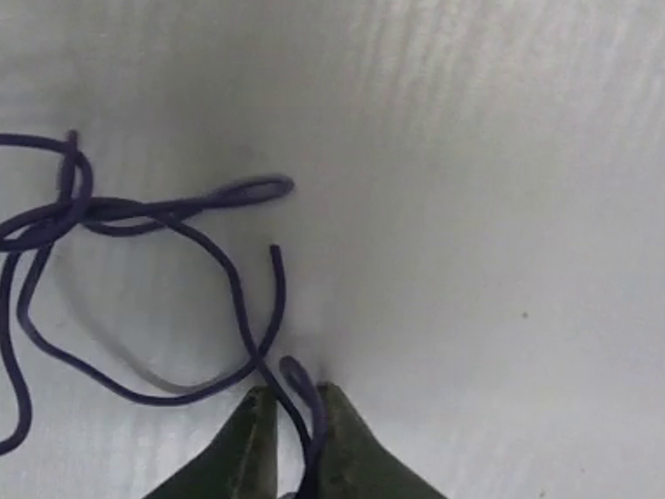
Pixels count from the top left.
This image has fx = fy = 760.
Please determine how far apart the spot at pixel <608, 365> and the spot at pixel <273, 218> are. (in millimetres) Tell me briefly.
Straight line: 76 mm.
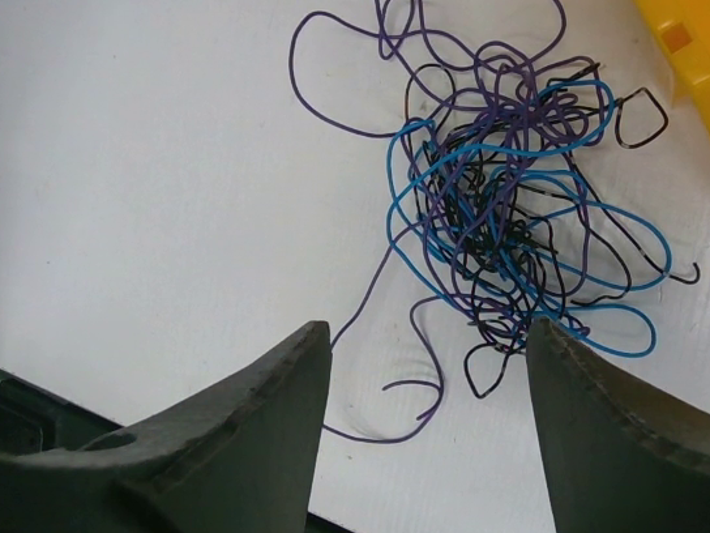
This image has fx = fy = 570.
Please determine how far apart the spot at pixel <495, 127> and the spot at pixel <232, 383> are. (in millimetres) Tell me briefly.
Straight line: 185 mm.
